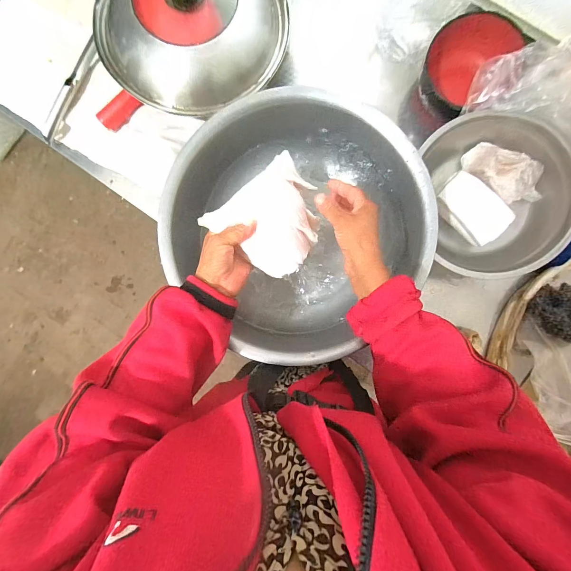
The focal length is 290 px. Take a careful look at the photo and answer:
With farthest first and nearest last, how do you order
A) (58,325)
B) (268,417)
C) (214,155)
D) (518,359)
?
(58,325) > (518,359) > (214,155) > (268,417)

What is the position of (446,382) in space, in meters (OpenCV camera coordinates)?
(0.159, 0.095, 0.282)

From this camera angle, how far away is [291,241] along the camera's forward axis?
39.6cm

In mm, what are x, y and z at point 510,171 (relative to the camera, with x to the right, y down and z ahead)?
(351, -178, 447)

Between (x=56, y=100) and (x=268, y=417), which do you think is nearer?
(x=268, y=417)

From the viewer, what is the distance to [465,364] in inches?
11.47

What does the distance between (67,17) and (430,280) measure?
0.856 meters

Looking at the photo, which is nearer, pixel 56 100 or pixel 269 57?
pixel 269 57

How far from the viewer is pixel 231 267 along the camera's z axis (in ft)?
1.233

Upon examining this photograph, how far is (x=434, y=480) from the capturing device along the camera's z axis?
0.774 feet

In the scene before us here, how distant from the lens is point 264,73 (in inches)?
19.02

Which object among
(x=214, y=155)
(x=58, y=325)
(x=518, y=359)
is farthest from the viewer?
(x=58, y=325)

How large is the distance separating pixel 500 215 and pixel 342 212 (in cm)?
27.6

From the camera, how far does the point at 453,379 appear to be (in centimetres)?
28.3

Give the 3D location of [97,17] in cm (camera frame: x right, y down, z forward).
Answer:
(-30.8, -43.8, 46.7)

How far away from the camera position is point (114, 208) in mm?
1406

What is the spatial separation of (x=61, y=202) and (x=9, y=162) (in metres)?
0.386

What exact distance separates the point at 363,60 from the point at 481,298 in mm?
498

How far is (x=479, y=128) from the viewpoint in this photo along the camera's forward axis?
45.6cm

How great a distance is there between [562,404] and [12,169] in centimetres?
225.1

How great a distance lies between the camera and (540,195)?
455mm

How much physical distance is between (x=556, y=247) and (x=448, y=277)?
0.484ft

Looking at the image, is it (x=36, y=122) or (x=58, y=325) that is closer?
(x=36, y=122)
